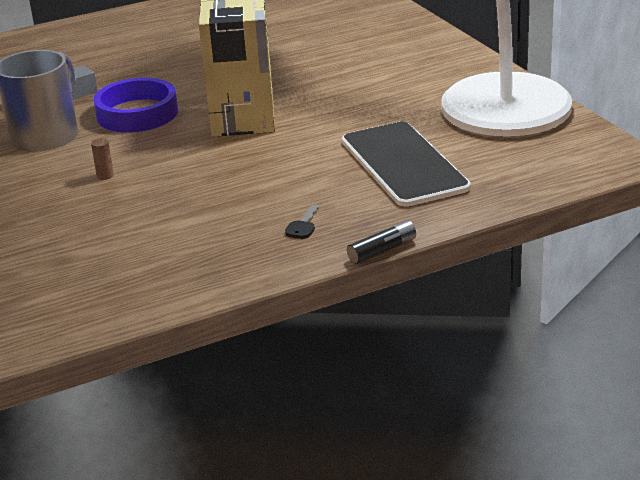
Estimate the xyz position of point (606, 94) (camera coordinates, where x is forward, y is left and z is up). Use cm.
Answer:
(224.0, -52.0, 26.4)

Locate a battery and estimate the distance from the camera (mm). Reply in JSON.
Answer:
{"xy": [381, 242], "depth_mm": 1091}

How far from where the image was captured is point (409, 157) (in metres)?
1.24

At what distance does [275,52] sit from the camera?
4.952 ft

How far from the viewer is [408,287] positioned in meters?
2.32

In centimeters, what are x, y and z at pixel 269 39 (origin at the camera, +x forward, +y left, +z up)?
(154.6, 6.3, 25.1)

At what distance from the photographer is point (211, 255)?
111.7 centimetres

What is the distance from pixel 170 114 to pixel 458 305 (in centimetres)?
108.9

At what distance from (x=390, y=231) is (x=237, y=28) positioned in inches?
11.84

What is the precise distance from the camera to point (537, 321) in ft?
7.67

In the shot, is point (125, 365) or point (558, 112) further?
point (558, 112)

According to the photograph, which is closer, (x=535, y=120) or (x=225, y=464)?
(x=535, y=120)

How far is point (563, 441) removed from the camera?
2.05 m

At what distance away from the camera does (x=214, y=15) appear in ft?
4.17

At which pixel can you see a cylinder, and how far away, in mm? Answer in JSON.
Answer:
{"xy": [102, 159], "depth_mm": 1241}

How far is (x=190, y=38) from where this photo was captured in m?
1.56

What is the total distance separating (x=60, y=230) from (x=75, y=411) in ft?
3.55

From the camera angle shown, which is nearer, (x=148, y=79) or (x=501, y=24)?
(x=501, y=24)

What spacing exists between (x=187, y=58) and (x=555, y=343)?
105.6 centimetres
